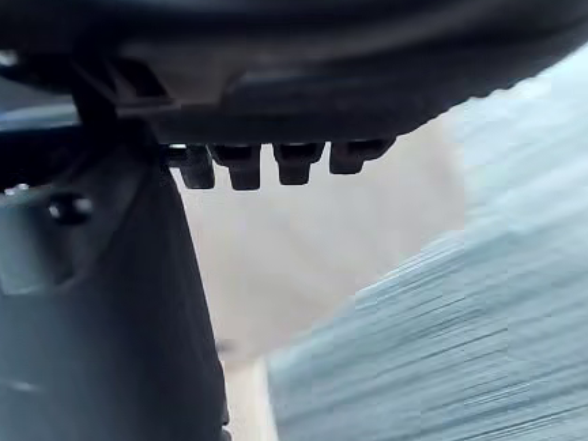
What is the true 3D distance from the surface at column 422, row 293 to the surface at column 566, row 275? 18.2 centimetres
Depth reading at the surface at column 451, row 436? 55.1 centimetres
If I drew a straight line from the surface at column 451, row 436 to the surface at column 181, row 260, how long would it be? 60.6 centimetres
